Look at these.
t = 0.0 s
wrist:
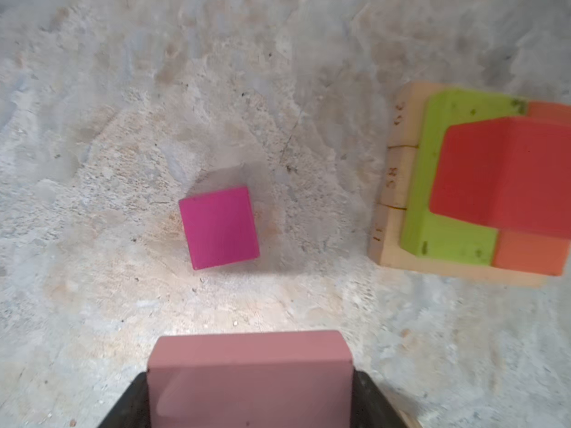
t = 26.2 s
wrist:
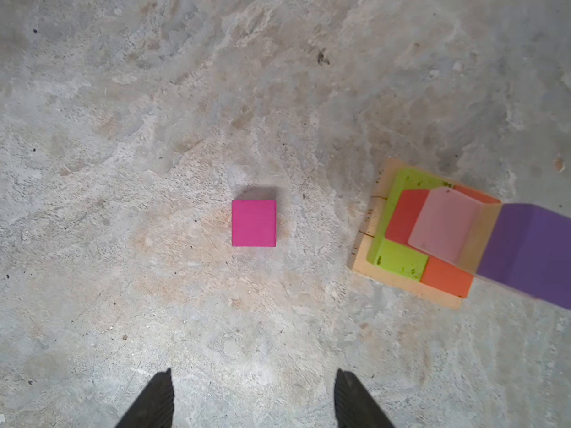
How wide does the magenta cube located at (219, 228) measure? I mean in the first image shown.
roughly 3.0cm

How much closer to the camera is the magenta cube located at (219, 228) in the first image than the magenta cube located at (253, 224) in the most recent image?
7.6cm

